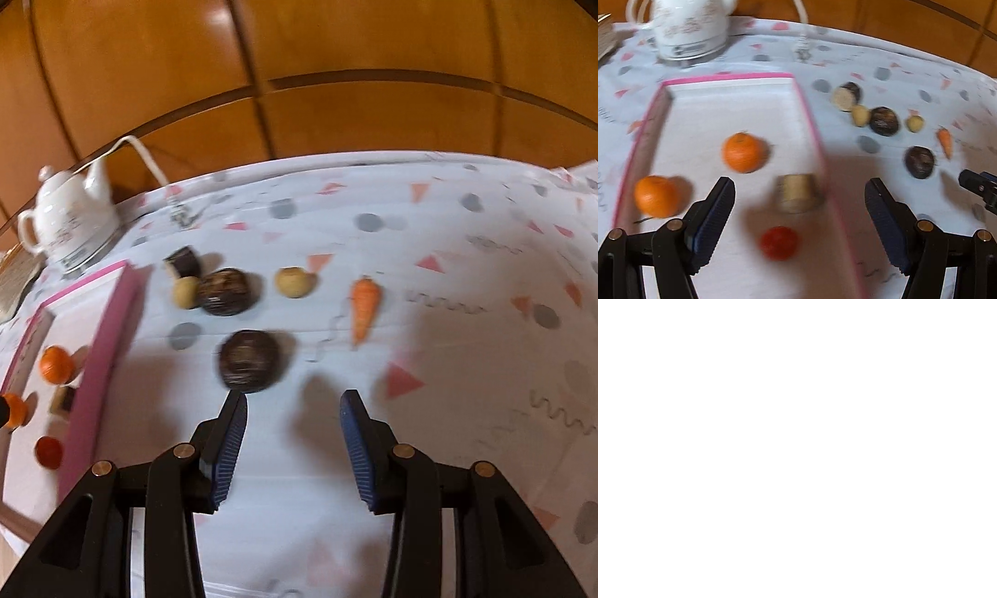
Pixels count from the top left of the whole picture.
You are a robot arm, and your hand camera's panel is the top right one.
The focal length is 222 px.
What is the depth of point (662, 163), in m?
0.204
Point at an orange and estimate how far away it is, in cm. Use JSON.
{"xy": [744, 153], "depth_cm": 19.3}
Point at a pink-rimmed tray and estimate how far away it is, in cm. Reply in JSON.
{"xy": [777, 118], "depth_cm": 27.4}
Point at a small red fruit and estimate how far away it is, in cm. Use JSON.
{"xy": [780, 242], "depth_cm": 14.5}
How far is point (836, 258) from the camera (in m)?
0.156
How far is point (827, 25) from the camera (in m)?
0.482
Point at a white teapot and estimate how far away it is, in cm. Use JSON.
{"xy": [689, 13], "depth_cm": 29.8}
